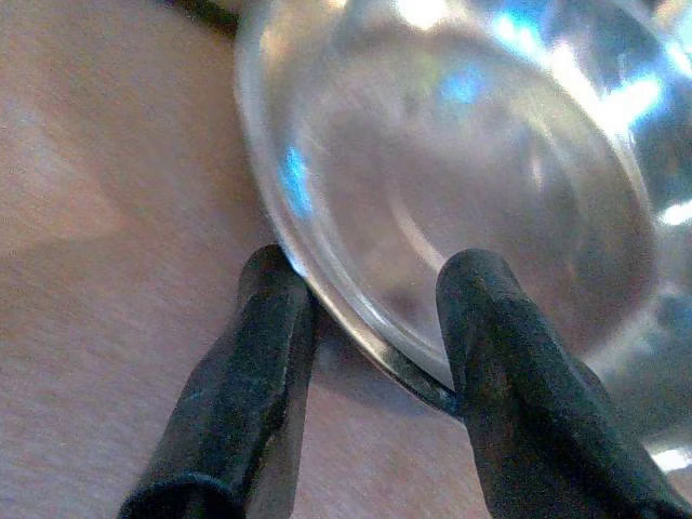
Q: From the viewpoint of this shot, is the bowl @ <465, 195> under 0.06 meters away?
A: no
Q: What's the depth of pixel <381, 106> in this frame? Answer in meters.
A: 0.145 meters
Q: Work out how far pixel <168, 212> is from the camera's viewpoint. Answer in meters.
A: 0.113 meters
Q: If I'm looking through this camera, how far away is pixel <507, 34>? Answer in meters.
A: 0.172 meters
Q: Between the bowl @ <465, 195> and pixel <381, 106>, what's the distance? Answer in meters.
A: 0.041 meters
Q: Please tell me the depth of pixel <63, 469> as seen from the camera. Answer in meters.
A: 0.079 meters
